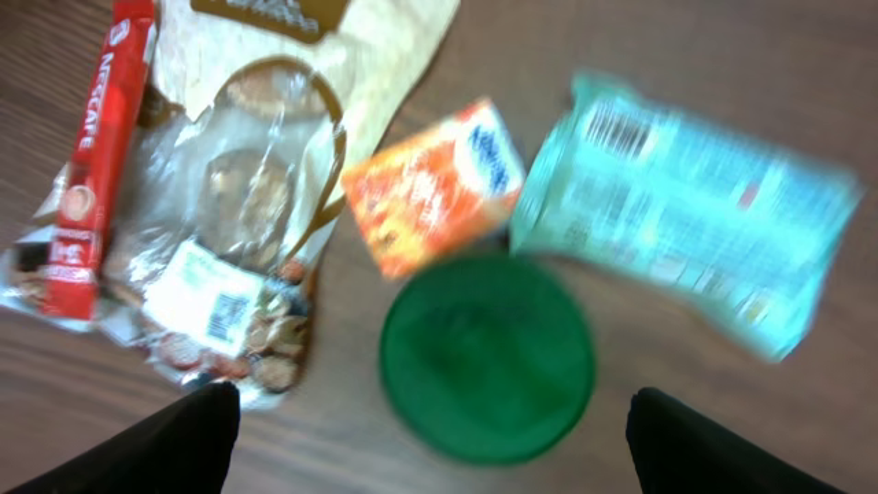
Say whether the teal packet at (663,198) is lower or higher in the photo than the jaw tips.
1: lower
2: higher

2

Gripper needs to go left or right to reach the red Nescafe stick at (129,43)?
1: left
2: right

1

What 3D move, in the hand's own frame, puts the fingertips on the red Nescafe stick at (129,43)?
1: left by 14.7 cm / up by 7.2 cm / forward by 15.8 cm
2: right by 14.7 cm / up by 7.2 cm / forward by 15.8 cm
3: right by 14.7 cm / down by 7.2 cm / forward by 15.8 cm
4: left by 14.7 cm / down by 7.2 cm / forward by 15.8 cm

1

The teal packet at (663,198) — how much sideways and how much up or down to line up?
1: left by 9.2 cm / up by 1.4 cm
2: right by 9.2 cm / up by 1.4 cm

2

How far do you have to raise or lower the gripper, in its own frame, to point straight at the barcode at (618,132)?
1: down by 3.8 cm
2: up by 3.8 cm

2

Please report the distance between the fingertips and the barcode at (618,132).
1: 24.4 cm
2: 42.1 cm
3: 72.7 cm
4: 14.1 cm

4

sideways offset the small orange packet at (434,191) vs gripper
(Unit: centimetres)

left by 0.1 cm

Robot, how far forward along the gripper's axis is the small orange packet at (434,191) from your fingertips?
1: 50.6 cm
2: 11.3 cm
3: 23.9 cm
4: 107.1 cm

2

